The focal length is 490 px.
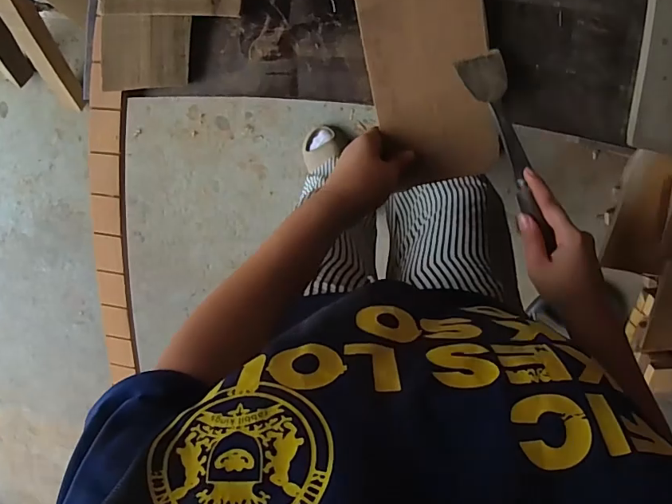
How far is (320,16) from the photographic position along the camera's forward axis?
46.7 centimetres

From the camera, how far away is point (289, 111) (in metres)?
1.23

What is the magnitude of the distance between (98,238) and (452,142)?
1.429 feet

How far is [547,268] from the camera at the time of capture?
0.44 metres

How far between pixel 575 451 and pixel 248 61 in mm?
462

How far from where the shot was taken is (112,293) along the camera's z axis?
590 mm

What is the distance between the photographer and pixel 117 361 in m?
0.64

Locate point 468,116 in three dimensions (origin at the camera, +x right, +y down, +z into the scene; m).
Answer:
(0.134, -0.142, 0.483)

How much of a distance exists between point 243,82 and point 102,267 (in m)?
0.29

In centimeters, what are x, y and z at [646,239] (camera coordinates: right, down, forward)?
(39.0, -2.3, 53.2)

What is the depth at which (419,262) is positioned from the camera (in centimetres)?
67.0

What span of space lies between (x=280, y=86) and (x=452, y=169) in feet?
0.68

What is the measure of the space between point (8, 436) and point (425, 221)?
2.07 meters

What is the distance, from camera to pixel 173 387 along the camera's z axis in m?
0.32

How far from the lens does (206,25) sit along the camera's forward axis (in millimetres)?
464

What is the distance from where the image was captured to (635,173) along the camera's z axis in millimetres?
503

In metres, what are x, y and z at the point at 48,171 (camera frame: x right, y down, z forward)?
(-0.889, -0.261, 1.311)
